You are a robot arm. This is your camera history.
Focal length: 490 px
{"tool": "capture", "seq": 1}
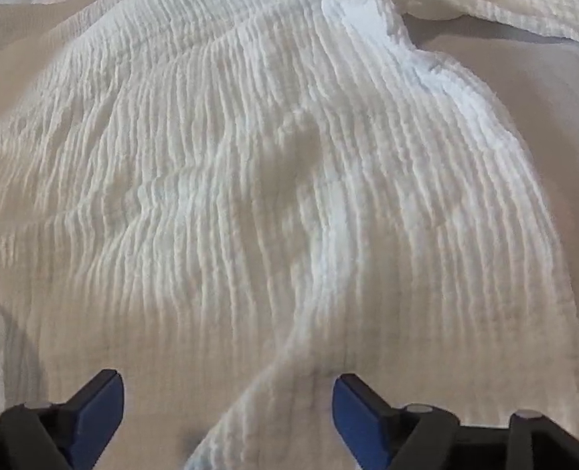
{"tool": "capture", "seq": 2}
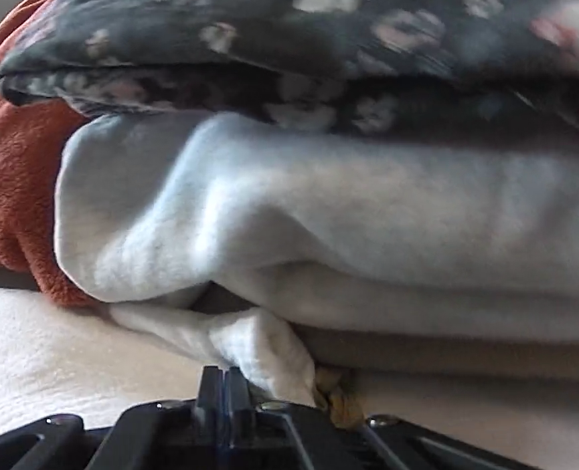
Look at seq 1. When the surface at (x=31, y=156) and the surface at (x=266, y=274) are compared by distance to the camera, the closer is the surface at (x=266, y=274).
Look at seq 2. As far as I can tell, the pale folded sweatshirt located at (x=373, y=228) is 10 cm from the camera.
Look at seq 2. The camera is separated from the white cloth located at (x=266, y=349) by 13 cm.
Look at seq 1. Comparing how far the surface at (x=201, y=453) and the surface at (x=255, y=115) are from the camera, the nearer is the surface at (x=201, y=453).
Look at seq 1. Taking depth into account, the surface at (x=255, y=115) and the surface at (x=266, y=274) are 10 cm apart.
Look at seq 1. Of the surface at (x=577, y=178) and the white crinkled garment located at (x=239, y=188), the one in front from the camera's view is the surface at (x=577, y=178).
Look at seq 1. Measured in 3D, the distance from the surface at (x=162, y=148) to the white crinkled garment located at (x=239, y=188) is 7 cm.
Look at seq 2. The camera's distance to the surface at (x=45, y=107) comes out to 20 cm.
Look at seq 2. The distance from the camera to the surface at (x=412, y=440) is 8 cm.
